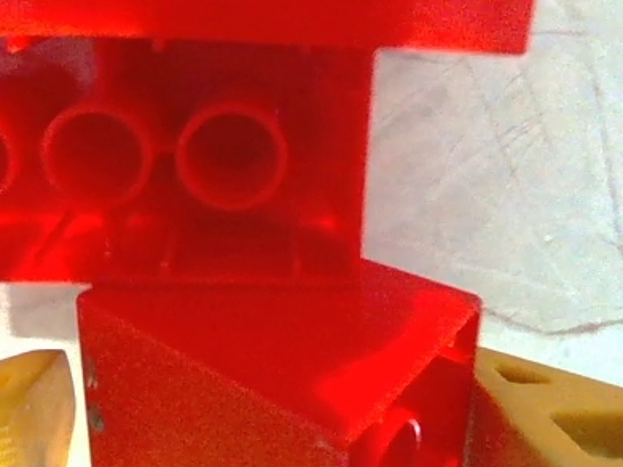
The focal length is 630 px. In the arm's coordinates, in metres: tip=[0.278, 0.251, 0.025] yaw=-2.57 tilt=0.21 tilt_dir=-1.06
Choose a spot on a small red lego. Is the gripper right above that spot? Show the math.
Small red lego: pixel (266, 399)
Going straight down, the gripper lands at: (252, 383)
Error right in the image ≈ 0.001 m
Error up in the image ≈ 0.016 m, after correcting for the viewing angle (in raw pixels, the point is below the landing spot)
Image right, in the arm's axes = (cos(yaw), sin(yaw)) = (cos(-2.57), sin(-2.57)) = (-0.841, -0.541)
Image up, in the arm's axes = (-sin(yaw), cos(yaw)) = (0.541, -0.841)
Move = error right * image right + error up * image up = 0.001 * (-0.841, -0.541) + 0.016 * (0.541, -0.841) = (0.008, -0.014) m
New position = tip + move = (0.278, 0.251) + (0.008, -0.014) = (0.286, 0.237) m
Distance to move = sqrt(0.008^2 + (-0.014)^2) = 0.016 m
Lined up (within 0.02 m)? 0.016 < 0.02, so yes
